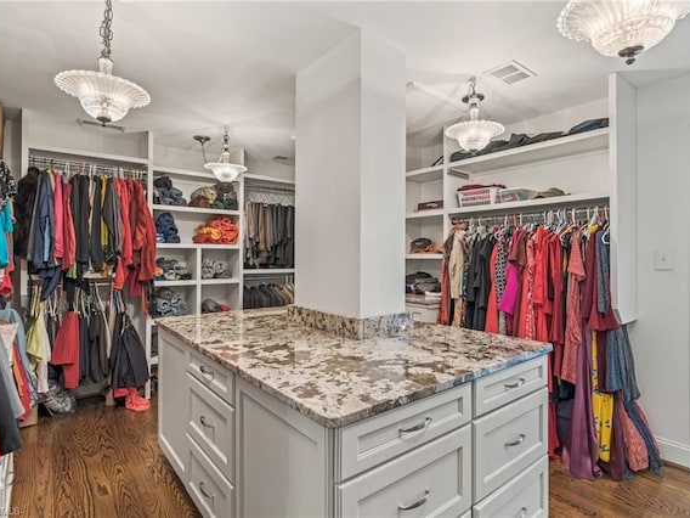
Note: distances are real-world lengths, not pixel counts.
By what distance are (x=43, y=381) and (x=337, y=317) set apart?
250 cm

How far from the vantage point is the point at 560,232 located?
2.60 m

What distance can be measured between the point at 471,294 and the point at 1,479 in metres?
2.75

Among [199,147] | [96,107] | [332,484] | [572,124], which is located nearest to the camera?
[332,484]

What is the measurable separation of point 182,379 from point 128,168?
8.55 feet

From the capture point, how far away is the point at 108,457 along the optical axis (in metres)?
2.58

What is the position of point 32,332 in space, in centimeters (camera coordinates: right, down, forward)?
(-232, 55, 306)

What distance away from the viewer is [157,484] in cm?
226

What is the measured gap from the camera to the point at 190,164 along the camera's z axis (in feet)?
14.2

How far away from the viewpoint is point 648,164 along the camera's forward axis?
254cm

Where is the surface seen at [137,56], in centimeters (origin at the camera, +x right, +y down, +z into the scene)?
(-116, -113, 229)

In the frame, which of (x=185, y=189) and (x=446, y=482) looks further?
(x=185, y=189)

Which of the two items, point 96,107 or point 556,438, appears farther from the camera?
point 556,438

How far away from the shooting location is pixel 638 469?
2332 millimetres

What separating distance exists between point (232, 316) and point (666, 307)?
8.87 ft

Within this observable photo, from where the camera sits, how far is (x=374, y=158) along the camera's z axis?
2.01 m

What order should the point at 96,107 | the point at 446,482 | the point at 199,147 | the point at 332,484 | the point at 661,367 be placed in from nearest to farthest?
the point at 332,484, the point at 446,482, the point at 96,107, the point at 661,367, the point at 199,147

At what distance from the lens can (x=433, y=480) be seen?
48.9 inches

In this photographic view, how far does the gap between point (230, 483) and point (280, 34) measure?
2024 mm

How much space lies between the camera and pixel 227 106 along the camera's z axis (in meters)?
3.02

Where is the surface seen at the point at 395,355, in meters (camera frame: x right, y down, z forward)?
(0.20, 0.38, 1.58)

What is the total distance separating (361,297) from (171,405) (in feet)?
3.88
